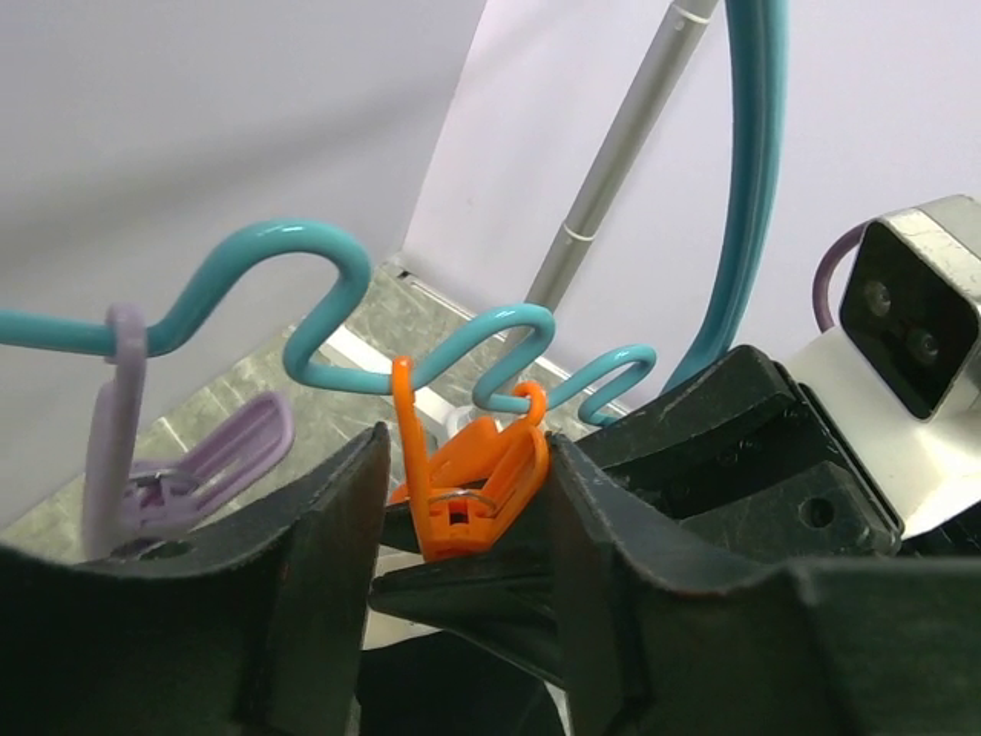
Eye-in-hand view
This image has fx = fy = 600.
left/right shift for the orange clip ... left 0.2 centimeters
the orange clip distance from lens ... 15.6 centimeters
